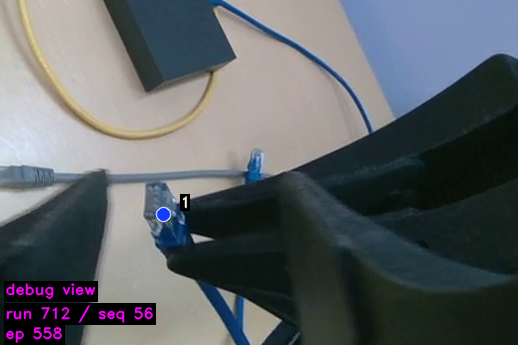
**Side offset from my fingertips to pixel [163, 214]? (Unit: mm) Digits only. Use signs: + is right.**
-10

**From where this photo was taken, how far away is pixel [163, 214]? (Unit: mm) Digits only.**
154

